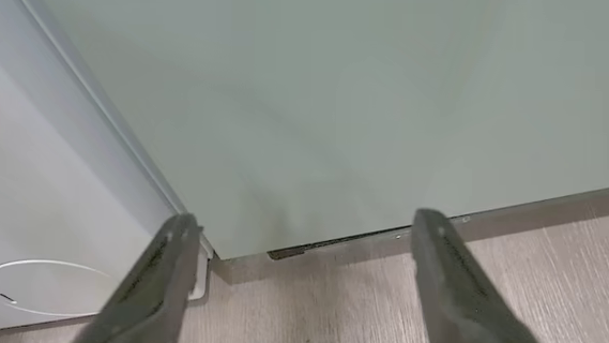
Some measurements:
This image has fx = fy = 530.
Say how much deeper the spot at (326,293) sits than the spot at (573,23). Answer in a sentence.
Depth-wise, the spot at (326,293) exceeds the spot at (573,23) by 8.8 in.
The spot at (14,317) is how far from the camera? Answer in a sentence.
The spot at (14,317) has a depth from the camera of 19.2 in.
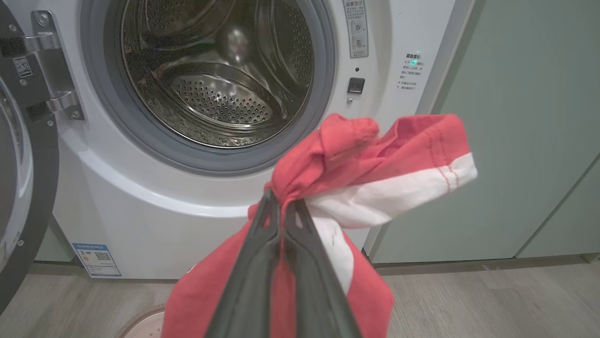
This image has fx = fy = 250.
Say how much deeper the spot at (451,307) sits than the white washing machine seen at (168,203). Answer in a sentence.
Depth-wise, the spot at (451,307) exceeds the white washing machine seen at (168,203) by 7.2 in.
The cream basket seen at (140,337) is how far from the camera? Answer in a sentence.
The cream basket seen at (140,337) has a depth from the camera of 15.0 in.
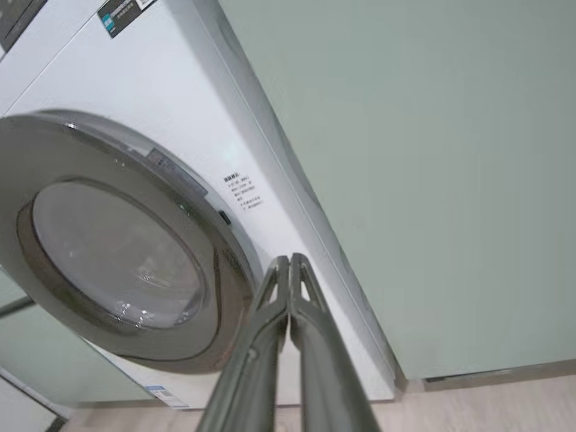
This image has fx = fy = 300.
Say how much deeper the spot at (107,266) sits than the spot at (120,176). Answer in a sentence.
Depth-wise, the spot at (107,266) exceeds the spot at (120,176) by 7.7 in.
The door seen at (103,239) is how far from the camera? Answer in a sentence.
The door seen at (103,239) has a depth from the camera of 18.9 in.
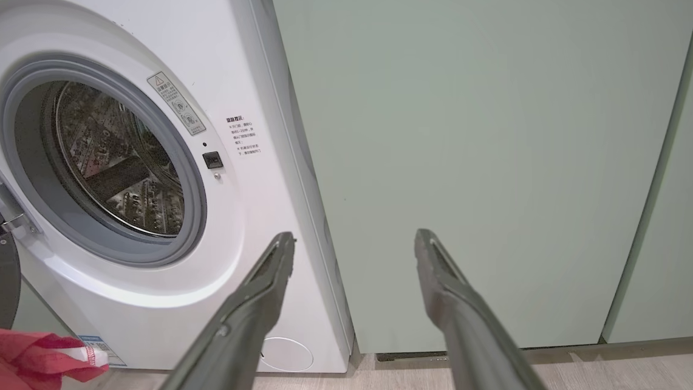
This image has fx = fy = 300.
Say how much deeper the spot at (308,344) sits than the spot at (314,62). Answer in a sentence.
Depth-wise, the spot at (308,344) exceeds the spot at (314,62) by 9.0 in.
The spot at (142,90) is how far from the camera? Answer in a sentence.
The spot at (142,90) has a depth from the camera of 14.5 in.
